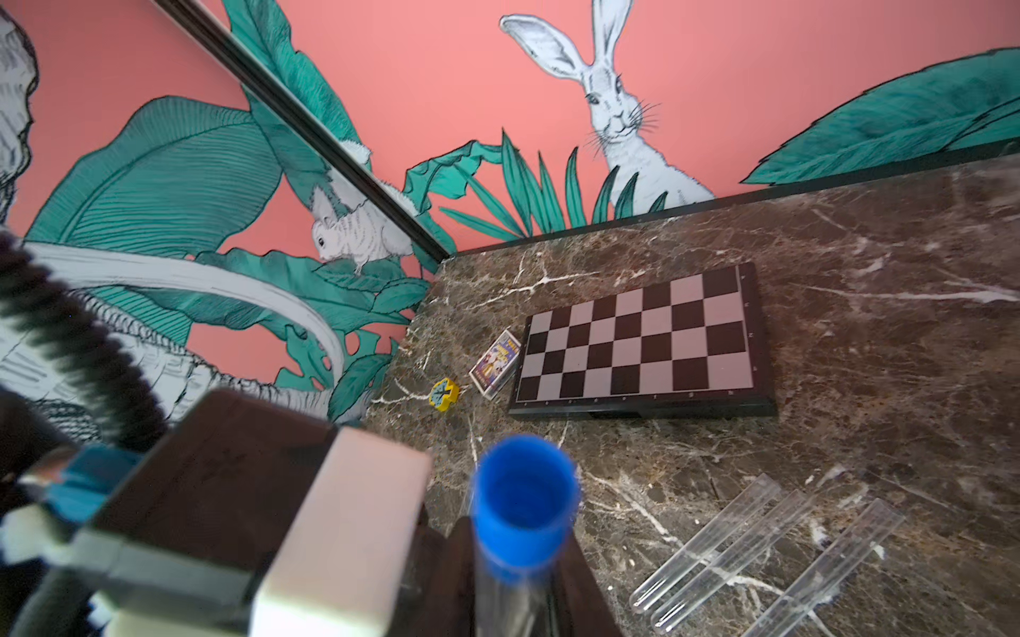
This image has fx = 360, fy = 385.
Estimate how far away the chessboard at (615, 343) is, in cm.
40.6
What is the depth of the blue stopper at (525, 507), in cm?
5.6
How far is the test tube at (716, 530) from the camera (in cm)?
29.0
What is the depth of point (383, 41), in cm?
50.3
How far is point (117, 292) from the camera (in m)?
0.522
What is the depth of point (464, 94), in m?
0.520
